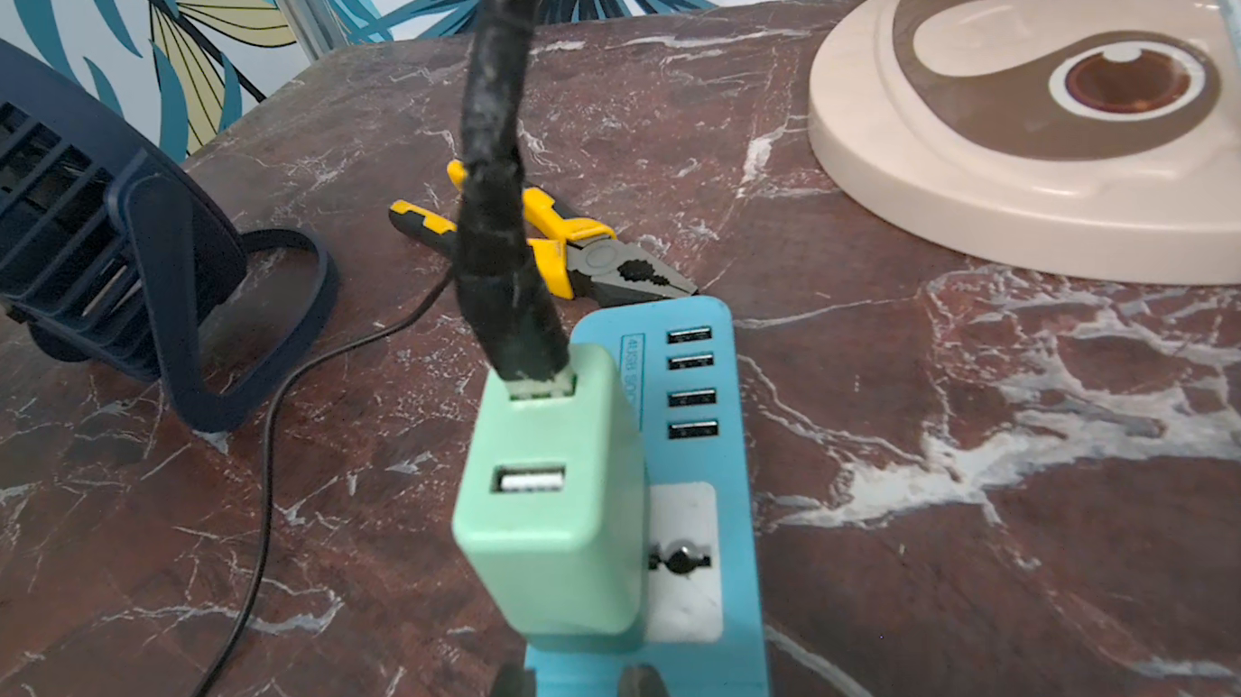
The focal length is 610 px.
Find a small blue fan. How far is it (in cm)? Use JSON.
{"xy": [4, 191], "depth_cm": 20.3}
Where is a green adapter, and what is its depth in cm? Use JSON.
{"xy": [549, 508], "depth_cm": 9.7}
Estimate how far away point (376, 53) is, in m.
0.543
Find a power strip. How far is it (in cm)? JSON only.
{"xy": [701, 461], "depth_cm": 14.8}
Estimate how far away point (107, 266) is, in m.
0.215
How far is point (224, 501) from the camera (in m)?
0.227
